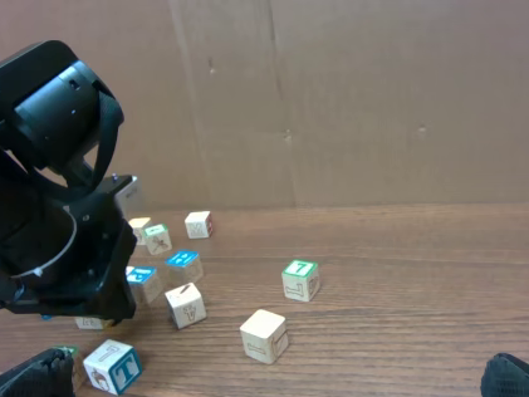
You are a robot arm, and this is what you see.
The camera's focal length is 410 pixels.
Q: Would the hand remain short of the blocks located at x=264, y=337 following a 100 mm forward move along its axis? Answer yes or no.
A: yes
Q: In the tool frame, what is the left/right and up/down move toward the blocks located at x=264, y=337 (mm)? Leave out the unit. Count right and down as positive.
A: (-22, 155)
